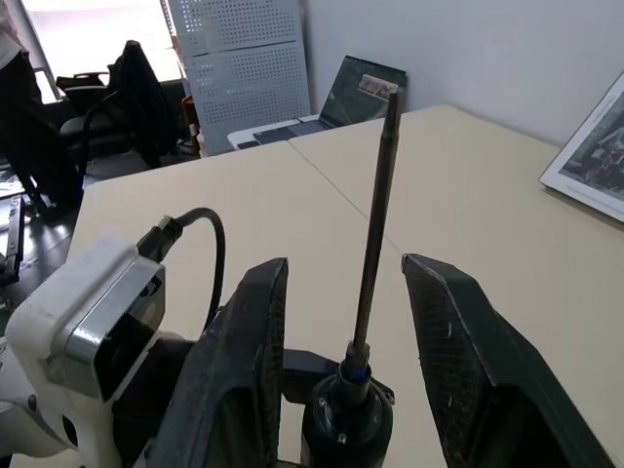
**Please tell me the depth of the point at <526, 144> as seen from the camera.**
It's 718 millimetres away.

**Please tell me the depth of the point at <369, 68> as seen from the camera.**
It's 1228 millimetres away.

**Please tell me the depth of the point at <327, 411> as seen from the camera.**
It's 126 millimetres away.

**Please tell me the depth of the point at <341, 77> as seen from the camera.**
It's 1355 millimetres away.

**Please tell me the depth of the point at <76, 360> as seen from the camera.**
It's 117 millimetres away.

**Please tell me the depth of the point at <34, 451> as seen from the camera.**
It's 209 millimetres away.

